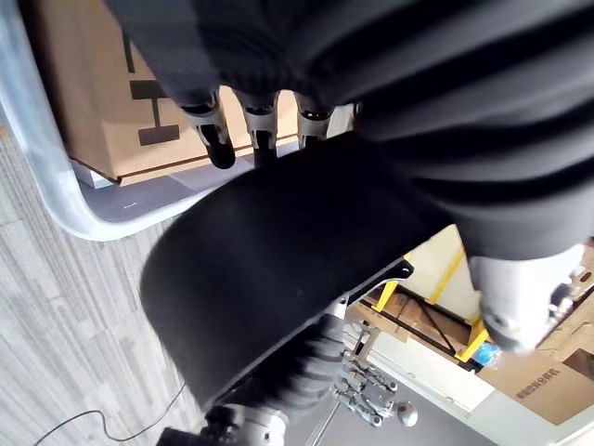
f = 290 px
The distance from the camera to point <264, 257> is 98 mm.
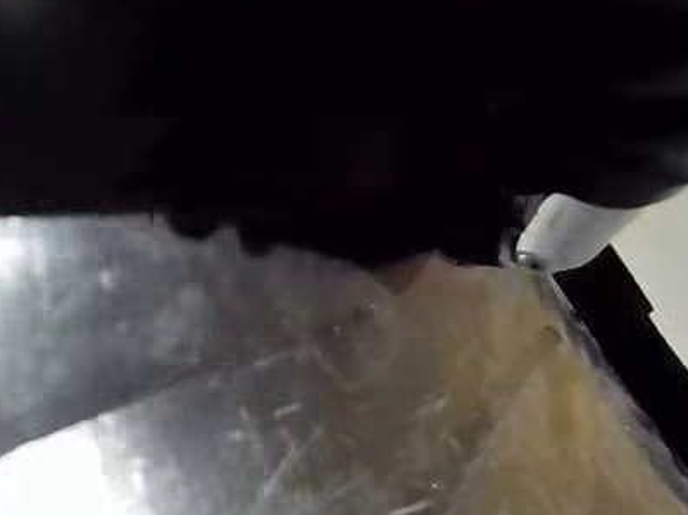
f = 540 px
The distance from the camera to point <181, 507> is 55 mm.
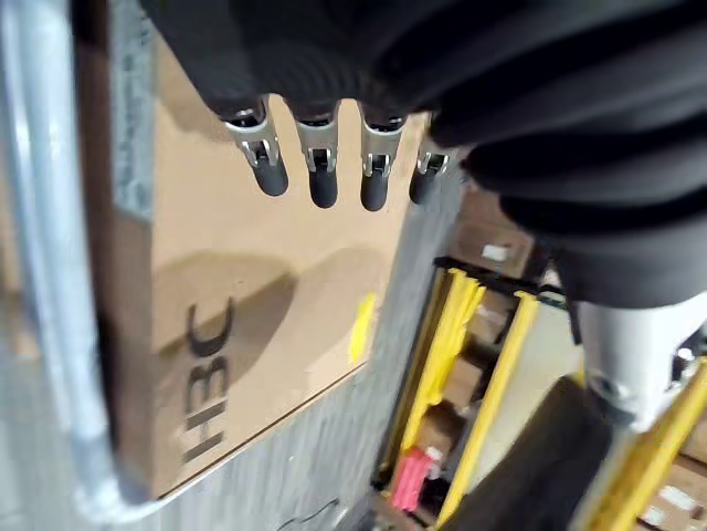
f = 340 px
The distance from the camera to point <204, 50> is 69 mm.
